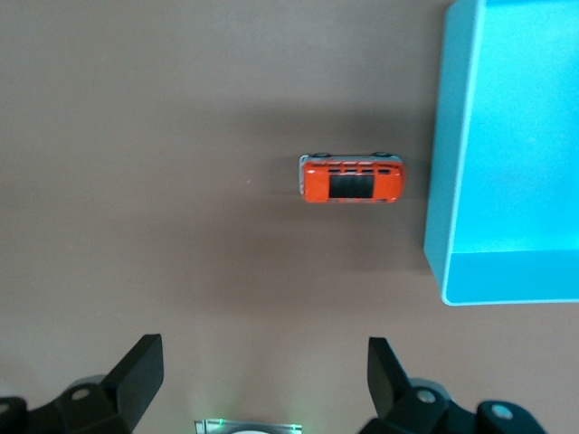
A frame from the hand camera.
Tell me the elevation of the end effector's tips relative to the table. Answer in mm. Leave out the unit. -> 304
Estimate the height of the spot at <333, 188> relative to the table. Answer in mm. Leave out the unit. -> 64
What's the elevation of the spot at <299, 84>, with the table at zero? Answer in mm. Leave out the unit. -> 0
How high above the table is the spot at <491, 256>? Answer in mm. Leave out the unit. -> 16
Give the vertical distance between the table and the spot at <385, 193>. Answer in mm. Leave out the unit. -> 63
